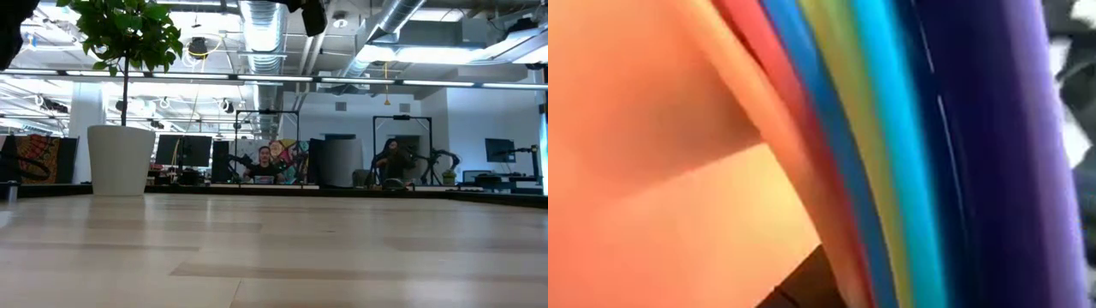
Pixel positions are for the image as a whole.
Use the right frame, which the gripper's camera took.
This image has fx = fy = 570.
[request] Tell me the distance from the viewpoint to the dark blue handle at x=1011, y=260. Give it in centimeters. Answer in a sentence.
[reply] The dark blue handle at x=1011, y=260 lies at roughly 5.6 centimeters from the camera.
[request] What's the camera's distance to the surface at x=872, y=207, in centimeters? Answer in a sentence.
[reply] Looking through the camera, the surface at x=872, y=207 is about 6.4 centimeters away.
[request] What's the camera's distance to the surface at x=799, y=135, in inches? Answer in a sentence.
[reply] Along the camera's viewing axis, the surface at x=799, y=135 is 2.5 inches out.
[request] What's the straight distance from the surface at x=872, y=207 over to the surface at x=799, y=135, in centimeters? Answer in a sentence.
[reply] The distance separating the surface at x=872, y=207 and the surface at x=799, y=135 is roughly 1.2 centimeters.
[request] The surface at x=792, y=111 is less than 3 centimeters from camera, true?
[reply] No.
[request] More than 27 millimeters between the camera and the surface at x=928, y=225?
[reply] Yes.
